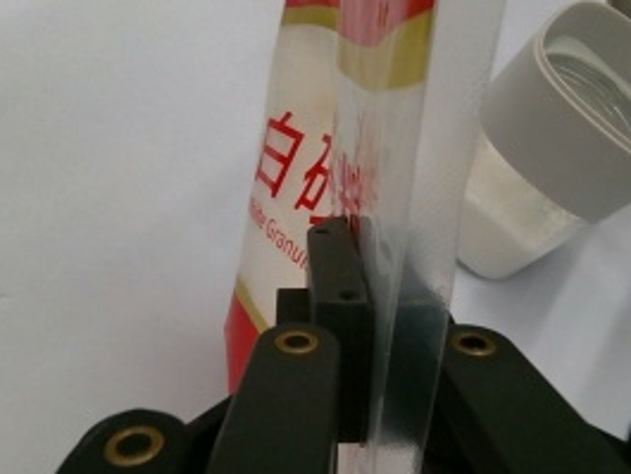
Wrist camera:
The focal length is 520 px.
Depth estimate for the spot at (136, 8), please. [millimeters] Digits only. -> 273
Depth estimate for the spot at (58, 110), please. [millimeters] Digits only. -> 230
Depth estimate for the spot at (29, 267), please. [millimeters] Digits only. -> 194
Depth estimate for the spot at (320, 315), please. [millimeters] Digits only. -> 83
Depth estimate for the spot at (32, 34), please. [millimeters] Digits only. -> 244
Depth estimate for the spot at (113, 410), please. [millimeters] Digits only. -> 181
